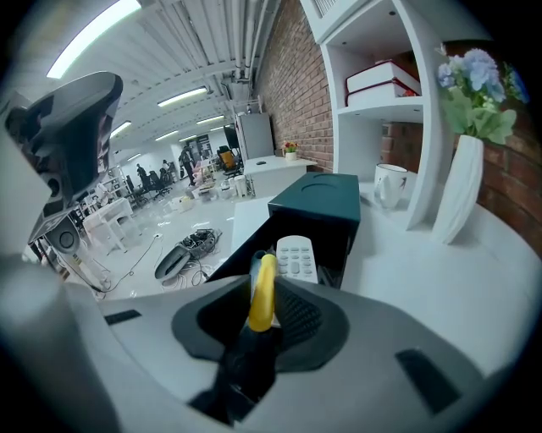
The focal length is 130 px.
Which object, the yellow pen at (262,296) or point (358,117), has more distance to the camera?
Point (358,117), it's more distant.
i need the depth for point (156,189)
Somewhere near 337cm.
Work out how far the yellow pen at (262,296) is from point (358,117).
Estimated: 53cm.
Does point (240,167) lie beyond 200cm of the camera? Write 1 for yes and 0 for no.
1
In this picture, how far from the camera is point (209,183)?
Looks like 296cm.
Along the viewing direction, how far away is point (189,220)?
Estimated at 205cm.
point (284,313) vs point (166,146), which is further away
Point (166,146) lies farther out.
